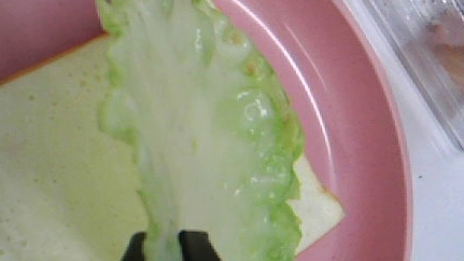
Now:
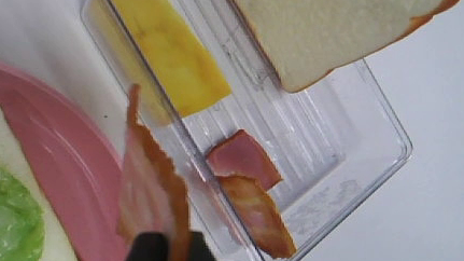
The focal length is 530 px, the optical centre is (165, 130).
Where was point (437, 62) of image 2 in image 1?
out of view
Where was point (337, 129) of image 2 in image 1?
out of view
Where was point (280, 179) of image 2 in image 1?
out of view
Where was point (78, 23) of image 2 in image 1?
out of view
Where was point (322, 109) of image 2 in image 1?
out of view
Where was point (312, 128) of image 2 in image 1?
out of view
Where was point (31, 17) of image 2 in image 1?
out of view
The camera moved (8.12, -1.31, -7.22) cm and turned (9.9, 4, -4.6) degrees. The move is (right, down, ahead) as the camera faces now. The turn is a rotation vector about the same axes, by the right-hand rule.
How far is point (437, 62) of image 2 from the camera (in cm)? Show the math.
In image 1: out of view, so can't triangulate
Estimated depth ≈ 43.2 cm
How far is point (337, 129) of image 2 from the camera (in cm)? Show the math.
In image 1: out of view, so can't triangulate
Estimated depth ≈ 37.6 cm
